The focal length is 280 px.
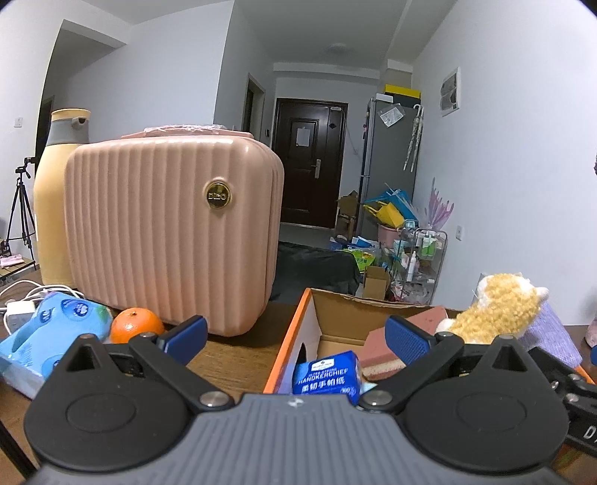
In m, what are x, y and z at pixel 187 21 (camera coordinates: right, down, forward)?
(-1.138, -2.355, 1.998)

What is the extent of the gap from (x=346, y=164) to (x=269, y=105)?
155.2cm

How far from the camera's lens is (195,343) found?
0.124 metres

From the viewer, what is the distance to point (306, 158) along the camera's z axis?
4403mm

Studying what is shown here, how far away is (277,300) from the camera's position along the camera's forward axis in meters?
1.168

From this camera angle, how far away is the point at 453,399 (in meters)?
0.053

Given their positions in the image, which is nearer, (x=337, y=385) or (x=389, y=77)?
(x=337, y=385)

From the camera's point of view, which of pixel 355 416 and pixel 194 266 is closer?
pixel 355 416

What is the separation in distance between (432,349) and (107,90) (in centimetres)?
365.6

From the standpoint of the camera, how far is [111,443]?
1.42 inches

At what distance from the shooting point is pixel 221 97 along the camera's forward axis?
233.8cm

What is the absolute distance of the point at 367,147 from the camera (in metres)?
2.629

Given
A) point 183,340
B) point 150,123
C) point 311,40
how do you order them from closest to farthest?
point 183,340, point 150,123, point 311,40

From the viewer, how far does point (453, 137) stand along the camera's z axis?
1679mm

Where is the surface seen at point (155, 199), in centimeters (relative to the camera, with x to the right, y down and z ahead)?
(-15.4, -5.4, 27.2)

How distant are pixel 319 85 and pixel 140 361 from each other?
477.4 cm

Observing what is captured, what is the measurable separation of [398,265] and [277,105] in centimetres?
349.3

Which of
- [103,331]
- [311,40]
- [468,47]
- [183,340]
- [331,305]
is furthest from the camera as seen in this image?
[311,40]

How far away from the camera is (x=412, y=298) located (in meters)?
1.885

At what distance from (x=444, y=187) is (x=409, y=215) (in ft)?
1.364

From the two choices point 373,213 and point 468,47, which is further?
point 373,213

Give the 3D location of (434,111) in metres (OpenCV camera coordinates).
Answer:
(1.222, -1.222, 2.048)

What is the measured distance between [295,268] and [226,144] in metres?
0.908
